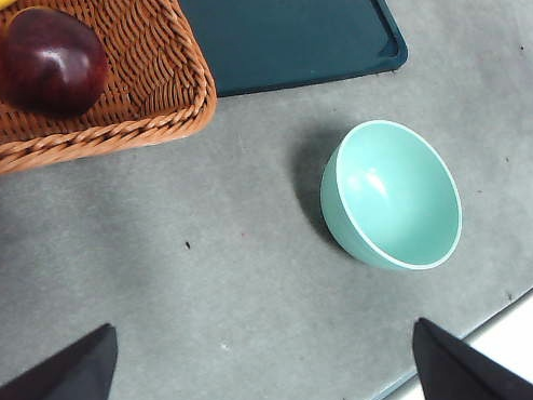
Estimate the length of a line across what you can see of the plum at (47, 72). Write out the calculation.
Physical size ≈ 5.7 cm
Edges: (38, 113), (62, 12)
Size in pixels = √((62 − 38)² + (113 − 12)²) = 104 px
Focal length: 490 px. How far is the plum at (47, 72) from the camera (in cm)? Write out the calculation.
Depth = focal length × physical size / size in pixels = 490 × 5.7 / 104 = 26.9 cm
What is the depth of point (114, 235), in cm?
31.5
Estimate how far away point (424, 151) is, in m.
0.41
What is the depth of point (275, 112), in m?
0.41
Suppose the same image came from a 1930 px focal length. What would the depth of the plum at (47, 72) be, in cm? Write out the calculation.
Depth = focal length × physical size / size in pixels = 1930 × 5.7 / 104 = 105.8 cm
